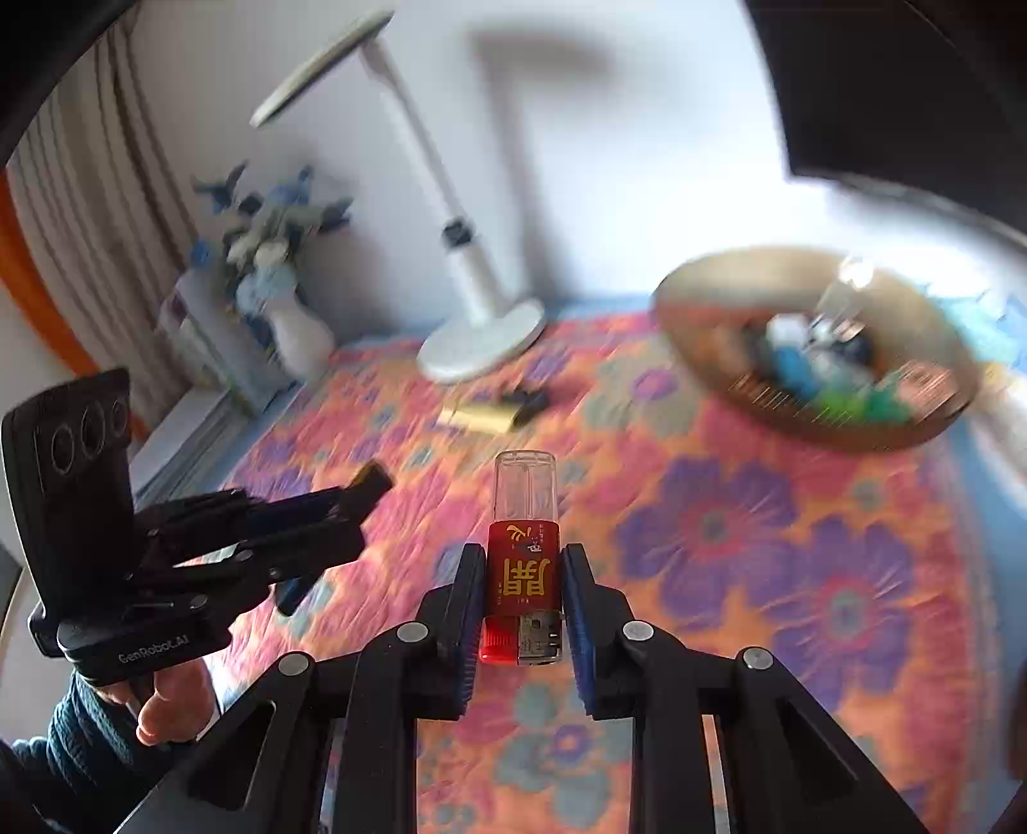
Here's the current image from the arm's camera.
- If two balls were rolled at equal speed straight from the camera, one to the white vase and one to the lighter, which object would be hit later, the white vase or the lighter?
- the white vase
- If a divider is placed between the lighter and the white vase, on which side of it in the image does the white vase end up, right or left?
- left
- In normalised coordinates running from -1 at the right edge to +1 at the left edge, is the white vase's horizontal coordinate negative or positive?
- positive
